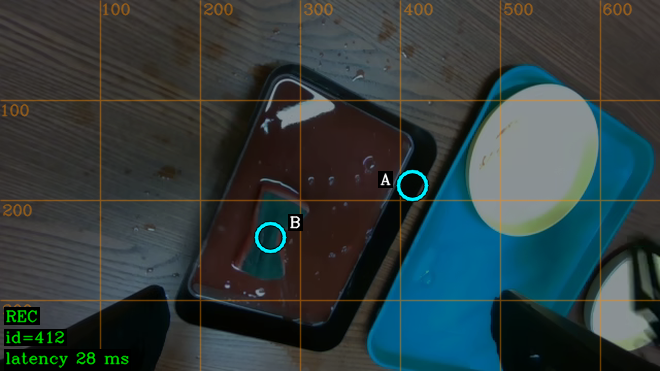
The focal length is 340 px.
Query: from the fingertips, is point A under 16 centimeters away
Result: No
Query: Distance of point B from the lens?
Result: 36.5 centimeters
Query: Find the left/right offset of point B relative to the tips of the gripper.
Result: 6.6 centimeters to the left
